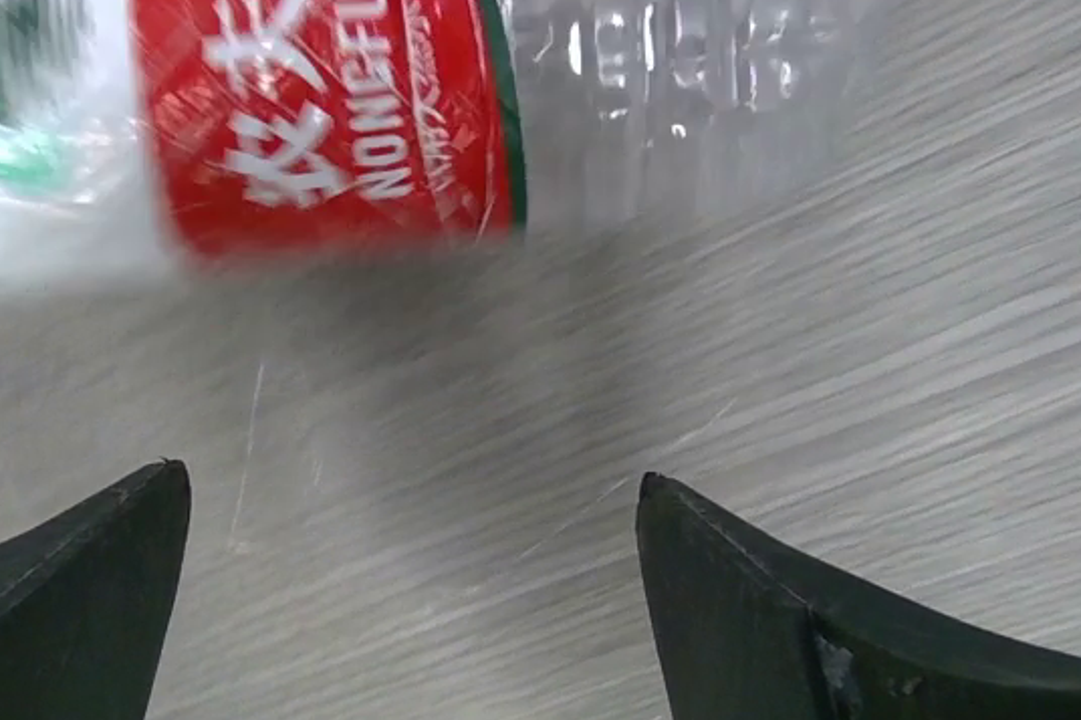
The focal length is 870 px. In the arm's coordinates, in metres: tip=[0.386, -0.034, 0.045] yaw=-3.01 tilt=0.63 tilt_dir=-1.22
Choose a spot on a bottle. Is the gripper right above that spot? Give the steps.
Bottle: pixel (327, 21)
Spot straight below the gripper: (434, 430)
Offset right in the picture ≈ -0.005 m
Offset up in the picture ≈ 0.071 m
Picture right, in the arm's axes = (cos(yaw), sin(yaw)) = (cos(-3.01), sin(-3.01)) = (-0.991, -0.131)
Picture up, in the arm's axes = (-sin(yaw), cos(yaw)) = (0.131, -0.991)
Move = offset right * picture right + offset up * picture up = -0.005 * (-0.991, -0.131) + 0.071 * (0.131, -0.991) = (0.014, -0.070) m
Target = tip + move = (0.386, -0.034) + (0.014, -0.070) = (0.400, -0.104) m
Length of the move = sqrt(0.014^2 + (-0.070)^2) = 0.071 m
Lined up (within 0.02 m)? 0.071 >= 0.02, so no
